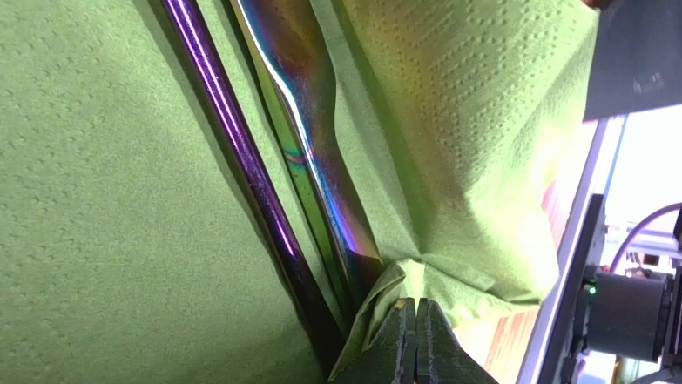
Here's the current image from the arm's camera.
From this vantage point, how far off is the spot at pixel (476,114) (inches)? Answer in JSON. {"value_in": 4.2}
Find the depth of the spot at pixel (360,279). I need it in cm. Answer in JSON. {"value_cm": 13.6}
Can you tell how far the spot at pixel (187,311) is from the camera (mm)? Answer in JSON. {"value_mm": 97}
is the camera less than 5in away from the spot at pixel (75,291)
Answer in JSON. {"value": true}
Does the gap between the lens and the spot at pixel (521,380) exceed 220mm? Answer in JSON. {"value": true}
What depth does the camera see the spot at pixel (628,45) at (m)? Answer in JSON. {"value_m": 0.151}
